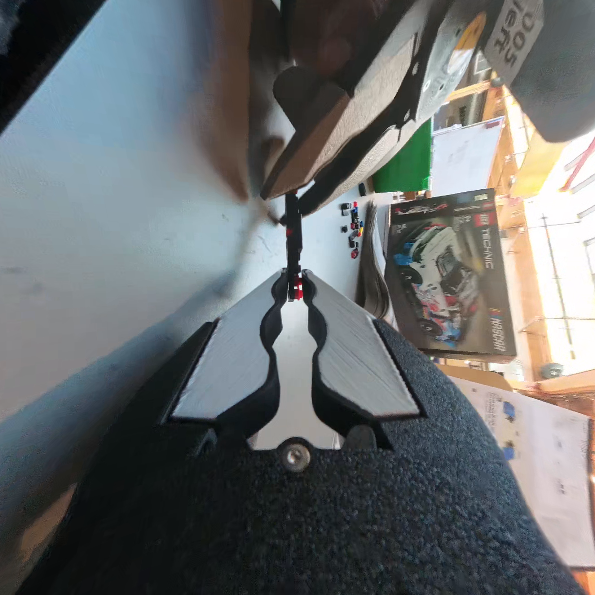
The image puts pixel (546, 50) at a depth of 12.2 centimeters.
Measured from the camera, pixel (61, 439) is 7.1 centimeters away.
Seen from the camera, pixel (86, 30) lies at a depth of 7.6 centimeters.
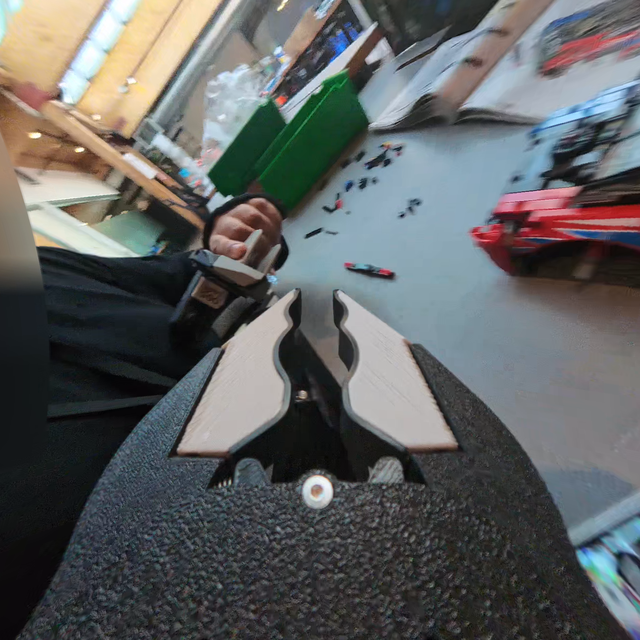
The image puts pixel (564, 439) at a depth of 14.1 centimeters.
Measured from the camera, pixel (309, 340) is 34.6 centimeters away.
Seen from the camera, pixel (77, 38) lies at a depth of 355.3 centimeters.
